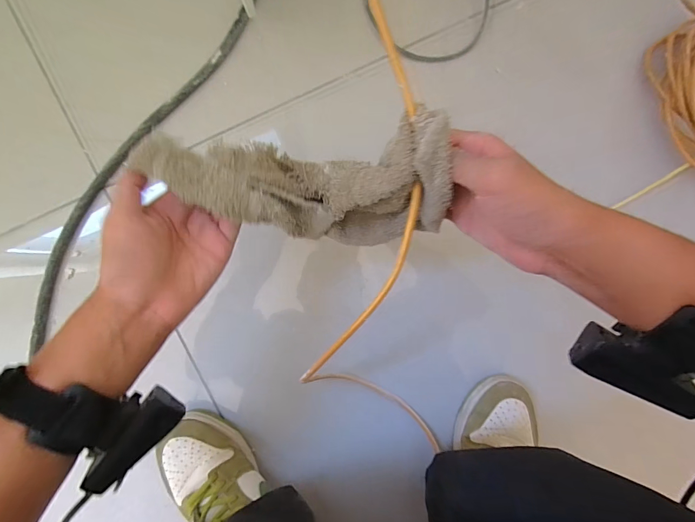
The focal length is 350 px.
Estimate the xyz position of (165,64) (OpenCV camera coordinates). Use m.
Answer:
(-0.275, -0.297, 0.528)

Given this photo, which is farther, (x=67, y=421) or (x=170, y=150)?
(x=170, y=150)

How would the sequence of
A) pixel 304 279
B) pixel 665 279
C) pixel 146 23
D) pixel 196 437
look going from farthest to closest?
pixel 304 279
pixel 146 23
pixel 196 437
pixel 665 279

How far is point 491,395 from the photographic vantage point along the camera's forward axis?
432 millimetres

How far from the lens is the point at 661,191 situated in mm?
472

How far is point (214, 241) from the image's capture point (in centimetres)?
27.5

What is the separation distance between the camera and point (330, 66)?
1.506 feet

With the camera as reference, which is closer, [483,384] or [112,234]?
[112,234]

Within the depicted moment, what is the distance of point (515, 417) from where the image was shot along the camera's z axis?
42.0 centimetres

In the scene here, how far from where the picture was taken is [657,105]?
1.470ft

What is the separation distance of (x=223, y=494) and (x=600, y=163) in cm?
61.6

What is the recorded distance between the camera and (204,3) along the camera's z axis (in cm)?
55.3

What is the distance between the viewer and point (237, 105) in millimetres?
438

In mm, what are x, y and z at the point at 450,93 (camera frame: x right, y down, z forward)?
(133, -216, 452)

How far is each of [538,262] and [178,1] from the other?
63.5 cm

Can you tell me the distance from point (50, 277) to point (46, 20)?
0.32 m

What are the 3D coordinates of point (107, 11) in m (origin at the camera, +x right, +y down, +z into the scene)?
(-0.334, -0.347, 0.485)

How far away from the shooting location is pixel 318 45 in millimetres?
449

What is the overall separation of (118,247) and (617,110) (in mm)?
587

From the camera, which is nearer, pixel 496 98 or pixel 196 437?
pixel 196 437

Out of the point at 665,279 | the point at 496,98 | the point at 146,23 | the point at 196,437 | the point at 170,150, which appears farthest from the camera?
the point at 146,23

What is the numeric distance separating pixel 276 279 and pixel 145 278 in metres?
0.79

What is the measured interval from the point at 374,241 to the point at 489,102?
0.29 meters
